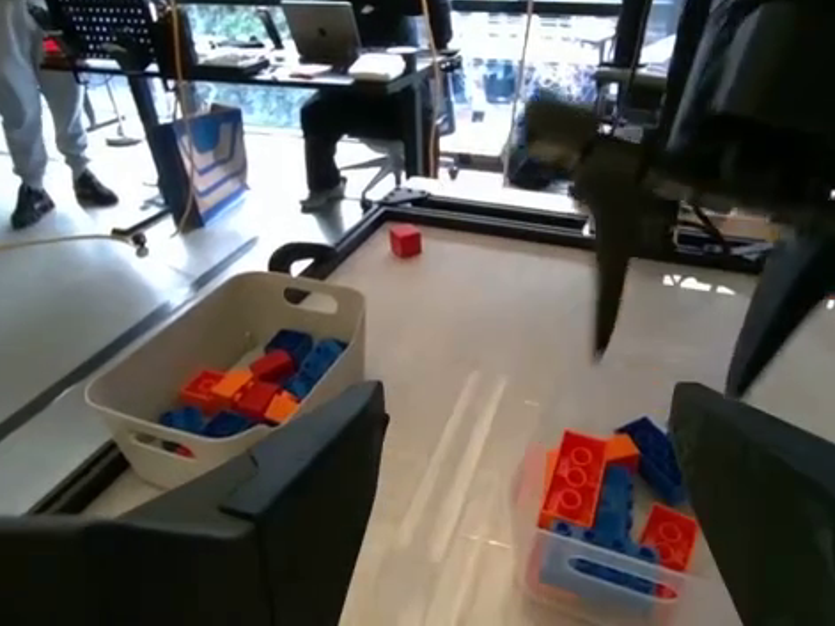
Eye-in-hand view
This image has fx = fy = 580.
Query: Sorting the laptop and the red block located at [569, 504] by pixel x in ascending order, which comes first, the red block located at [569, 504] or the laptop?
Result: the laptop
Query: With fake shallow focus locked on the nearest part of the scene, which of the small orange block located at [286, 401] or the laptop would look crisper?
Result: the small orange block
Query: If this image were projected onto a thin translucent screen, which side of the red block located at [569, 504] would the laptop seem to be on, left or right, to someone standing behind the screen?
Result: right
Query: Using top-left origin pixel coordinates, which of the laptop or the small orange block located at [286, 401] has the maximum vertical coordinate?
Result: the small orange block
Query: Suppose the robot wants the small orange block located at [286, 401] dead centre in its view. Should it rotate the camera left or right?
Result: left
